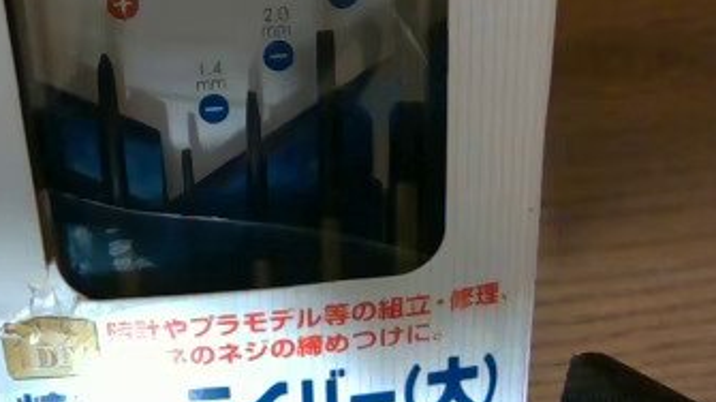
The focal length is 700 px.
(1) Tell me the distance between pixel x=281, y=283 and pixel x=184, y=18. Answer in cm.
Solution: 3.5
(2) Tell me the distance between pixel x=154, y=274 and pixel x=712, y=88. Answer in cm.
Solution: 9.0
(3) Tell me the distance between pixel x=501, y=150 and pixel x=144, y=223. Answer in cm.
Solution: 4.5
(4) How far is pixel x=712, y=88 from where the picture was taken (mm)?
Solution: 118
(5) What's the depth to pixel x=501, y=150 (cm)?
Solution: 8.7
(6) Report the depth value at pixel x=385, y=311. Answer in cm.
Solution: 9.0
